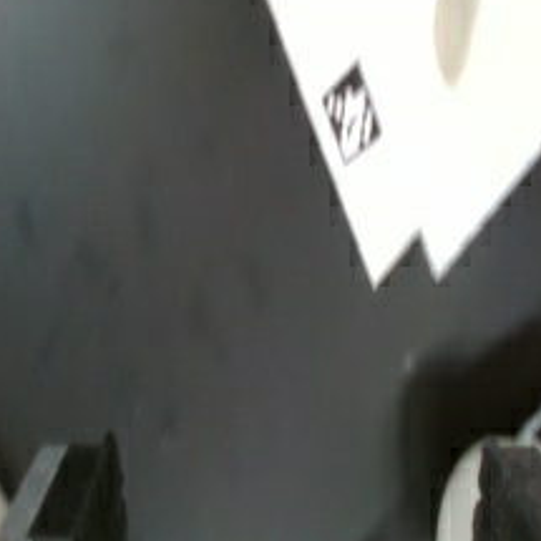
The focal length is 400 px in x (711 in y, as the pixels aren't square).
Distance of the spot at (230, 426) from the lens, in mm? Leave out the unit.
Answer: 203
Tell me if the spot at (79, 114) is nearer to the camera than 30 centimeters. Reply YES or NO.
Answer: YES
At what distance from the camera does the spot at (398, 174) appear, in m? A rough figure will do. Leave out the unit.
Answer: 0.18
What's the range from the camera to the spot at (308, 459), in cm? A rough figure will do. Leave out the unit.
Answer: 21
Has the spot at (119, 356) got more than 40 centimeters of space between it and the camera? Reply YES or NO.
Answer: NO
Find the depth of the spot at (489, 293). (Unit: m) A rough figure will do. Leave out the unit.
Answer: 0.20
